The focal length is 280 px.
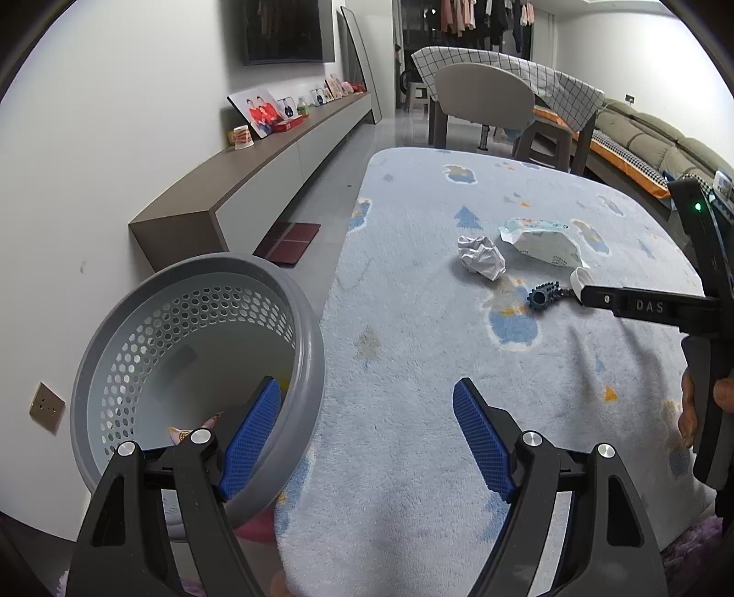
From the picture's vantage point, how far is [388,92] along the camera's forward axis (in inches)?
103.18

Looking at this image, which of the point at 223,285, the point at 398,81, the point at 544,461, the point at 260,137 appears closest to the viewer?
the point at 544,461

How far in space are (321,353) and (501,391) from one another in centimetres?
12.7

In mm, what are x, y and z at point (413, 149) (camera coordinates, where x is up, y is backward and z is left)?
(323, -509, -94)

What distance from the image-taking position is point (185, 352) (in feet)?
0.999

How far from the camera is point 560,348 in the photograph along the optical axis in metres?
0.192

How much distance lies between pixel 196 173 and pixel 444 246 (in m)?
0.834

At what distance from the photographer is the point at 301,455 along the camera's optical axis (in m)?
0.144

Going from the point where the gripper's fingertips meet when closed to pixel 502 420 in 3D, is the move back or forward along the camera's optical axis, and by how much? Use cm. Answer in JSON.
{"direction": "back", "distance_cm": 4.9}

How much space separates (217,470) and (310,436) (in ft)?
0.320

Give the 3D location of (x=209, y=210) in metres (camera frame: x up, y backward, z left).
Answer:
(0.204, -0.499, 0.331)

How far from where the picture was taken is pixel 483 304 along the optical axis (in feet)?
0.742

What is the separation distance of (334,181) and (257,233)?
2.892 ft

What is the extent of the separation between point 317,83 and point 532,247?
218.8 cm

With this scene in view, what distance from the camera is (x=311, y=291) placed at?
34.38 inches

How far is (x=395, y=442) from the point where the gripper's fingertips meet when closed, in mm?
55

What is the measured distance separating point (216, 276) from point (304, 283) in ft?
2.083

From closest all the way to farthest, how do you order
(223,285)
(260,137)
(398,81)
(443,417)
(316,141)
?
1. (443,417)
2. (223,285)
3. (260,137)
4. (316,141)
5. (398,81)

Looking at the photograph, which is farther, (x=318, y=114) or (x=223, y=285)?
(x=318, y=114)

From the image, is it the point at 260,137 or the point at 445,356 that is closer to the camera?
the point at 445,356

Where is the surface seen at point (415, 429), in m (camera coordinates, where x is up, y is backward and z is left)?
(-0.075, -0.160, -0.030)

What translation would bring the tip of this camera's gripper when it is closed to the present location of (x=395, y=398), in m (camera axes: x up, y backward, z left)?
(-0.024, -0.044, -0.018)

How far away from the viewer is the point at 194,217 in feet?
1.671

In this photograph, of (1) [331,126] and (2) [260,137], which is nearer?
(2) [260,137]

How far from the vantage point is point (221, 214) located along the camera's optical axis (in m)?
0.538

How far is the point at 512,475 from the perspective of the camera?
0.198 ft

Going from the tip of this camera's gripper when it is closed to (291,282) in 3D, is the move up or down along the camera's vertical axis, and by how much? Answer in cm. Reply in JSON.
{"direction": "up", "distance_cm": 5.5}
